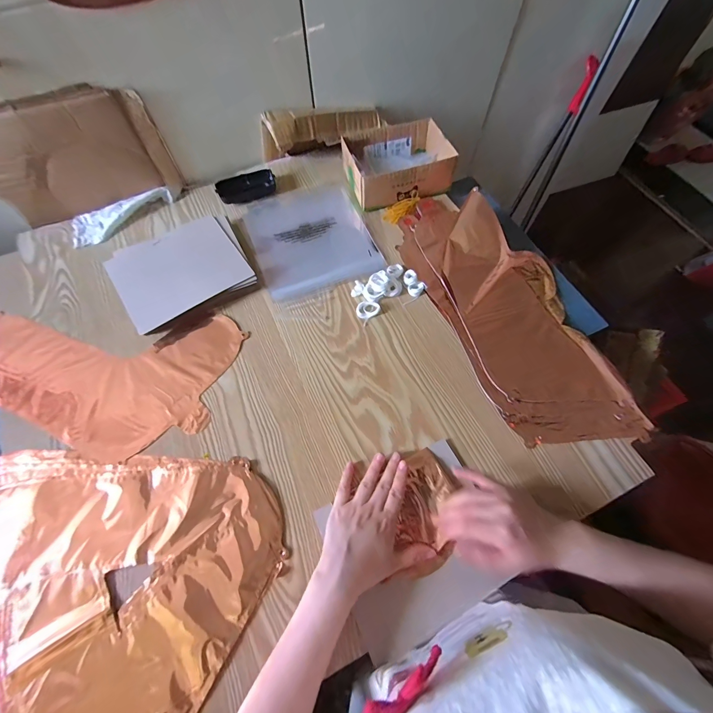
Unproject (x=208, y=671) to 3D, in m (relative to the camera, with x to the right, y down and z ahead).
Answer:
(-0.153, 0.326, 0.332)

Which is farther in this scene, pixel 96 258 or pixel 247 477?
pixel 96 258

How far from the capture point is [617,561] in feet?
1.050

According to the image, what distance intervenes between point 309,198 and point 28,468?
1.990ft

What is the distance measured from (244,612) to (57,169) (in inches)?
32.63

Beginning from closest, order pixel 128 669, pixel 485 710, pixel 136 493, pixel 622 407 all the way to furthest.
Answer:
pixel 485 710
pixel 128 669
pixel 136 493
pixel 622 407

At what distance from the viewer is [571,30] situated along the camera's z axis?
784 millimetres

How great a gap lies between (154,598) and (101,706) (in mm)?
92

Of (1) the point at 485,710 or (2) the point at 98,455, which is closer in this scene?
(1) the point at 485,710

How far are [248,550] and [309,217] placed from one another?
0.539m

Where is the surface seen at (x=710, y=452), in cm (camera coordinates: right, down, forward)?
(79.7, 21.7, 72.1)

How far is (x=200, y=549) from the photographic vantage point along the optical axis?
37.9cm

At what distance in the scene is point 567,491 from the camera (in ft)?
1.333

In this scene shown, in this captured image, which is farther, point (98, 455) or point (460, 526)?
point (98, 455)

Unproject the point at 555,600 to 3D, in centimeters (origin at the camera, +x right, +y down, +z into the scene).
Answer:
(24.9, 30.7, 40.2)

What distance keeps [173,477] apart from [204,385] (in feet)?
0.422

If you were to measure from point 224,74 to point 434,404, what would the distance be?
0.665 meters

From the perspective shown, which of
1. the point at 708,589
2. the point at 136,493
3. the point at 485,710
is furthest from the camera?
the point at 136,493

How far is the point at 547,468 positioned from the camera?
41.9cm

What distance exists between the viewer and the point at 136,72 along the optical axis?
504 mm

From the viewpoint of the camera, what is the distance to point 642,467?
1.373 feet

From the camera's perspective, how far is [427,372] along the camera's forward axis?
47.5cm

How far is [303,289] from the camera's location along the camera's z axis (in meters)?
0.540
